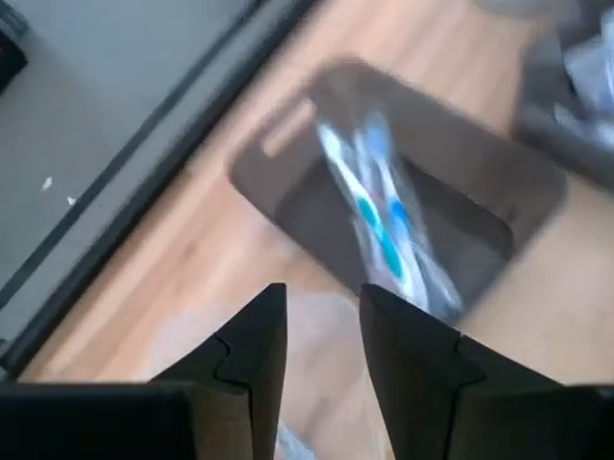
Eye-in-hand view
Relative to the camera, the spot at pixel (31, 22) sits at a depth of 2059 mm.
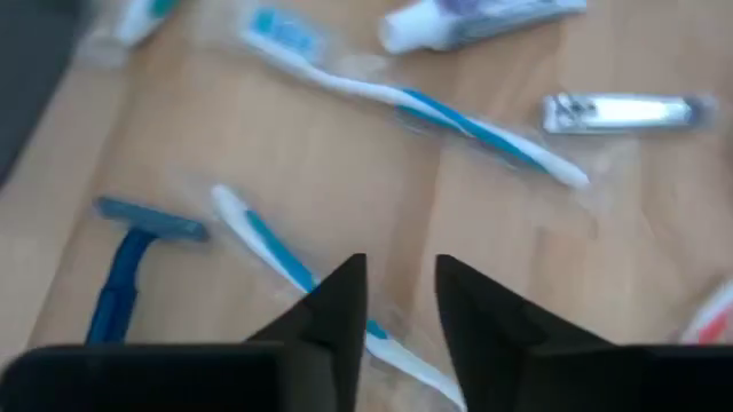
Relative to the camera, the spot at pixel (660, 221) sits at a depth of 162 mm.
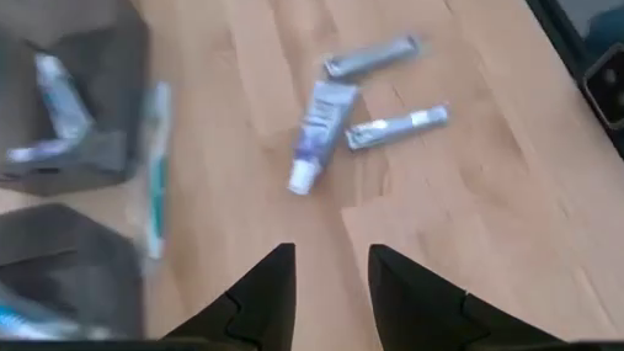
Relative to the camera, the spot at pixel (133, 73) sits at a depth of 348 mm.
